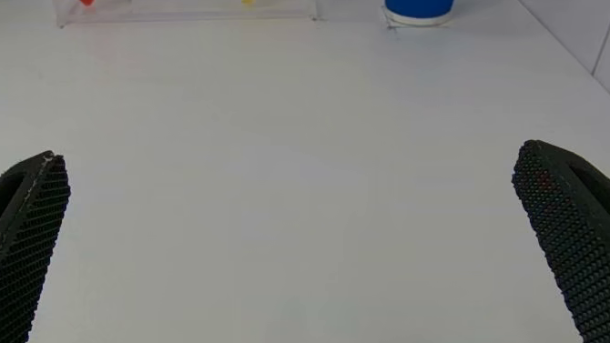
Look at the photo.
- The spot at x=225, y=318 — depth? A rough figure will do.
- approx. 268 mm
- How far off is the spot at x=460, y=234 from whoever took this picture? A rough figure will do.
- approx. 322 mm
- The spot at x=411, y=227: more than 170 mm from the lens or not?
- yes
